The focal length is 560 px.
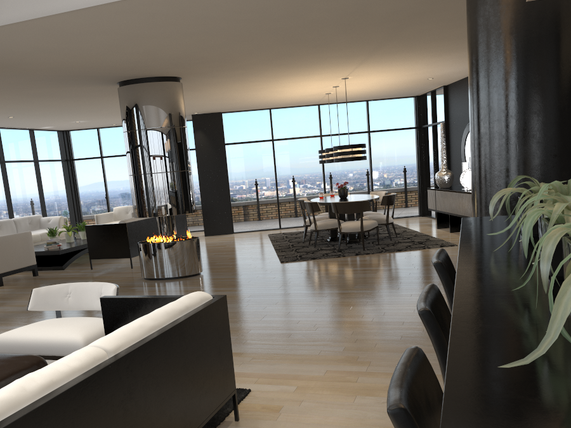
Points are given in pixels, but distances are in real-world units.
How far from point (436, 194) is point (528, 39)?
708 cm

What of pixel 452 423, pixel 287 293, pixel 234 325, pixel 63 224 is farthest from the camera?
pixel 63 224

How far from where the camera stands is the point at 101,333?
149 inches

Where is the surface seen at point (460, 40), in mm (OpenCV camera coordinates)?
(2109, -2080, 6988)

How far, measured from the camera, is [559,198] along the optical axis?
152 cm

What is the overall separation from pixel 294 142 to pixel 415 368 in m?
11.8

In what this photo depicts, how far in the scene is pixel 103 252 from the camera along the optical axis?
9178mm

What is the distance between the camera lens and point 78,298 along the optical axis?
4.25 m

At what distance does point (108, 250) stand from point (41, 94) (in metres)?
2.57

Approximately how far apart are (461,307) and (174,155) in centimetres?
675

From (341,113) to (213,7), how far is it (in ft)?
27.8

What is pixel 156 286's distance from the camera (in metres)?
7.35

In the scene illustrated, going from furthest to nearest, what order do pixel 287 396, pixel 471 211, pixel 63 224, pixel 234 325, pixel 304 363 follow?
pixel 63 224
pixel 471 211
pixel 234 325
pixel 304 363
pixel 287 396

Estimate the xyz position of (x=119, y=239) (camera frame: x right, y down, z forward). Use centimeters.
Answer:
(-270, 42, 905)

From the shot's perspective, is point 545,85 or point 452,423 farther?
point 545,85

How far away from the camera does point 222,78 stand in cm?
821

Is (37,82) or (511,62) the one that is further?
(37,82)

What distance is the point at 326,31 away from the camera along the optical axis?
588 centimetres

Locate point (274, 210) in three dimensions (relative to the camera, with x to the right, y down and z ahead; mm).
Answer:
(-259, -81, 13013)

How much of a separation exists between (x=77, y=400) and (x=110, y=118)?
1093cm

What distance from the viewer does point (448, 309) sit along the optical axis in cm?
201

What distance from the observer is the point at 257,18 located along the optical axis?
5.14m

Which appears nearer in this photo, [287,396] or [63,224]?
[287,396]
